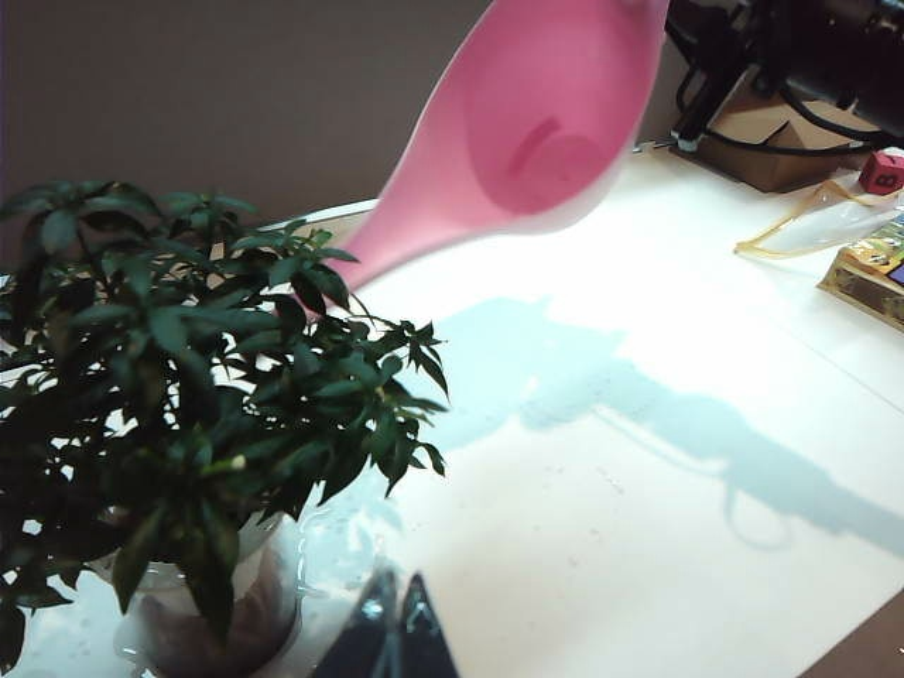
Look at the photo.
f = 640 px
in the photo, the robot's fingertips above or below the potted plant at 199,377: below
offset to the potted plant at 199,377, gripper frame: left: 8.0 cm; down: 3.5 cm; forward: 11.5 cm
